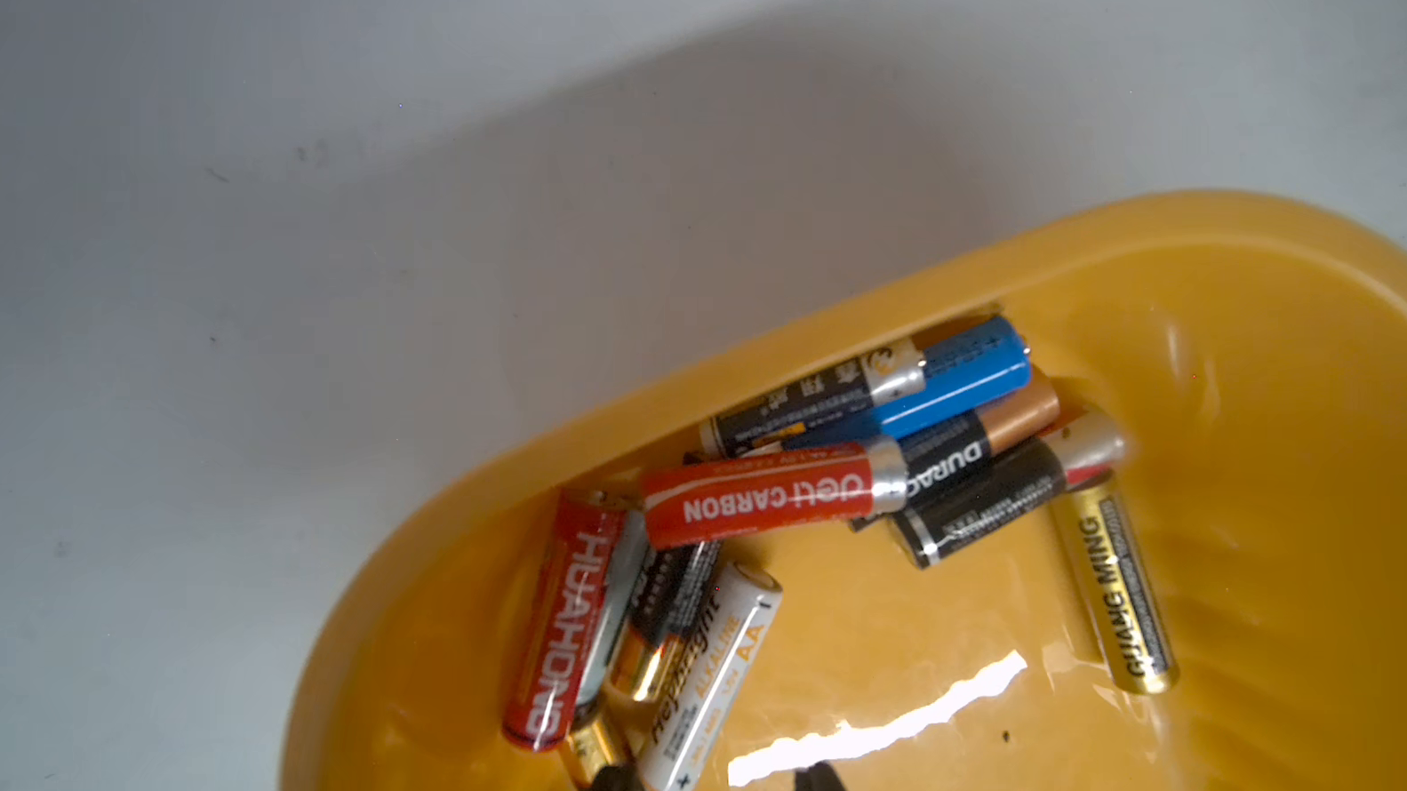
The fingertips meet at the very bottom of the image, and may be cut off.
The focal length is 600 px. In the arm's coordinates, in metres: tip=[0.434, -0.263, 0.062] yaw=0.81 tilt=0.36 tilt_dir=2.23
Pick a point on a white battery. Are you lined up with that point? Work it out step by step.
White battery: at (736, 618)
Going straight down, the gripper lands at: (712, 692)
Offset right in the image ≈ 0.005 m
Offset up in the image ≈ 0.015 m
Image right, in the arm's axes = (cos(yaw), sin(yaw)) = (cos(0.81), sin(0.81)) = (0.689, 0.724)
Image up, in the arm's axes = (-sin(yaw), cos(yaw)) = (-0.724, 0.689)
Move = offset right · image right + offset up · image up = 0.005 · (0.689, 0.724) + 0.015 · (-0.724, 0.689) = (-0.007, 0.014) m
New position = tip + move = (0.434, -0.263) + (-0.007, 0.014) = (0.427, -0.249) m
Distance to move = √((-0.007)² + 0.014²) = 0.016 m
Lined up (within 0.02 m)? 0.016 < 0.02, so yes
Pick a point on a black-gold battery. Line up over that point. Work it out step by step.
Black-gold battery: at (1097, 536)
Going straight down, the gripper lands at: (712, 692)
Offset right in the image ≈ 0.081 m
Offset up in the image ≈ 0.030 m
Image right, in the arm's axes = (cos(yaw), sin(yaw)) = (cos(0.81), sin(0.81)) = (0.689, 0.724)
Image up, in the arm's axes = (-sin(yaw), cos(yaw)) = (-0.724, 0.689)
Move = offset right · image right + offset up · image up = 0.081 · (0.689, 0.724) + 0.030 · (-0.724, 0.689) = (0.034, 0.079) m
New position = tip + move = (0.434, -0.263) + (0.034, 0.079) = (0.468, -0.184) m
Distance to move = √(0.034² + 0.079²) = 0.086 m
Lined up before the move (within 0.02 m)? 0.086 ≥ 0.02, so no
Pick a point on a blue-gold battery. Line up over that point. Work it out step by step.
Blue-gold battery: at (979, 362)
Going straight down, the gripper lands at: (712, 692)
Offset right in the image ≈ 0.048 m
Offset up in the image ≈ 0.063 m
Image right, in the arm's axes = (cos(yaw), sin(yaw)) = (cos(0.81), sin(0.81)) = (0.689, 0.724)
Image up, in the arm's axes = (-sin(yaw), cos(yaw)) = (-0.724, 0.689)
Move = offset right · image right + offset up · image up = 0.048 · (0.689, 0.724) + 0.063 · (-0.724, 0.689) = (-0.013, 0.078) m
New position = tip + move = (0.434, -0.263) + (-0.013, 0.078) = (0.421, -0.185) m
Distance to move = √((-0.013)² + 0.078²) = 0.079 m
Lined up before the move (within 0.02 m)? 0.079 ≥ 0.02, so no
